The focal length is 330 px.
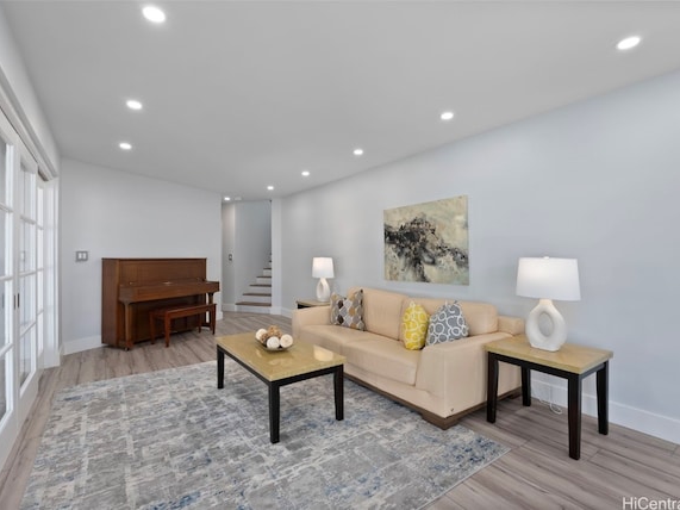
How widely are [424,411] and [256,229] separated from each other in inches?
247

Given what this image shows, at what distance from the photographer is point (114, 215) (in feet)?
15.9

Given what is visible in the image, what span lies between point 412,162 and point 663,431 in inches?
126

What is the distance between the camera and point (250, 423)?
2.47m

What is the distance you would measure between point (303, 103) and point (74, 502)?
290 centimetres

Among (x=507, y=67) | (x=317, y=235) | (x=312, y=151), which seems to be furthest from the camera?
(x=317, y=235)

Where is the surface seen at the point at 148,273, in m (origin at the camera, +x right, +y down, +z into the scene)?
(-2.82, 0.27, 4.84)

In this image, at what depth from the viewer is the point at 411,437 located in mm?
2267

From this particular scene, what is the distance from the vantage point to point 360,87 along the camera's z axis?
8.01 ft

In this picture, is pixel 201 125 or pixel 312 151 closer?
pixel 201 125

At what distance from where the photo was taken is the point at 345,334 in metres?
3.51

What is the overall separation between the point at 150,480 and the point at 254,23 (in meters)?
2.60

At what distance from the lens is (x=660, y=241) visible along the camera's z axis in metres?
2.25

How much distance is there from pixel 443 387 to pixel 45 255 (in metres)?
4.34

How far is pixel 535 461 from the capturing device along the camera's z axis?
6.61 feet

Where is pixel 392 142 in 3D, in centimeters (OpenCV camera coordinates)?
(56, -122, 357)

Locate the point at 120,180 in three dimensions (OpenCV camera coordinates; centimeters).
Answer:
(-328, -111, 492)

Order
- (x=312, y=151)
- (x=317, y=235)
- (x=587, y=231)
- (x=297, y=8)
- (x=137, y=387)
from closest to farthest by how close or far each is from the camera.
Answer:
(x=297, y=8)
(x=587, y=231)
(x=137, y=387)
(x=312, y=151)
(x=317, y=235)

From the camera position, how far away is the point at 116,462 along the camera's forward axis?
6.58 ft

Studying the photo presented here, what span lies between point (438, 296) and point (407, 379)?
53.6 inches

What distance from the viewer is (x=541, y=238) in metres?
2.85

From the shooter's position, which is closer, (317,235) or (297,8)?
(297,8)

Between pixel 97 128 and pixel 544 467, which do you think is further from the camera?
pixel 97 128
